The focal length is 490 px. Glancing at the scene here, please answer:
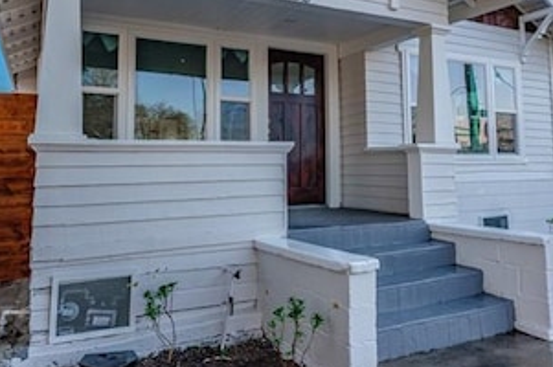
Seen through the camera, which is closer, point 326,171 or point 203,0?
point 203,0

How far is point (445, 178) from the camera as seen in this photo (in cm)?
556

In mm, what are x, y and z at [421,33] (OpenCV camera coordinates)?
(1681, -1746, 5424)

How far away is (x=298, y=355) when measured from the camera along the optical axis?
3.86 meters

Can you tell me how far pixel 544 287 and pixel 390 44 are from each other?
3328mm

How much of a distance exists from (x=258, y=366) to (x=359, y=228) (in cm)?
168

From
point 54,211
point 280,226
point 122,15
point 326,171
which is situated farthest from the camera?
point 326,171

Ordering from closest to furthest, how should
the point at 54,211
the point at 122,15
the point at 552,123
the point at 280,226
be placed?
the point at 54,211 → the point at 280,226 → the point at 122,15 → the point at 552,123

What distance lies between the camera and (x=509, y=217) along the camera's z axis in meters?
7.88

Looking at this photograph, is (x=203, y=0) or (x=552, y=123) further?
(x=552, y=123)

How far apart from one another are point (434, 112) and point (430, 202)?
101cm

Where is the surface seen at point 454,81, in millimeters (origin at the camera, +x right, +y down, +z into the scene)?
(2786, -1619, 7406)

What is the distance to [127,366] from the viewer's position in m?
3.44

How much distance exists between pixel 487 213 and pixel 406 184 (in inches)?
107

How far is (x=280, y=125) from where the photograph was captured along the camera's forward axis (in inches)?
254

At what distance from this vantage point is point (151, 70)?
18.6 ft

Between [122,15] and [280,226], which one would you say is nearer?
[280,226]

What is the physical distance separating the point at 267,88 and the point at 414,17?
204 cm

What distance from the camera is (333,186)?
6836 mm

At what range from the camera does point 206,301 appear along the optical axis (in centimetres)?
424

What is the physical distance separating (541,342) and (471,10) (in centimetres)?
371

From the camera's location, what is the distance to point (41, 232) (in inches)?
144

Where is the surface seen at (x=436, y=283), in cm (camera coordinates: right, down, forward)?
(144, 86, 448)
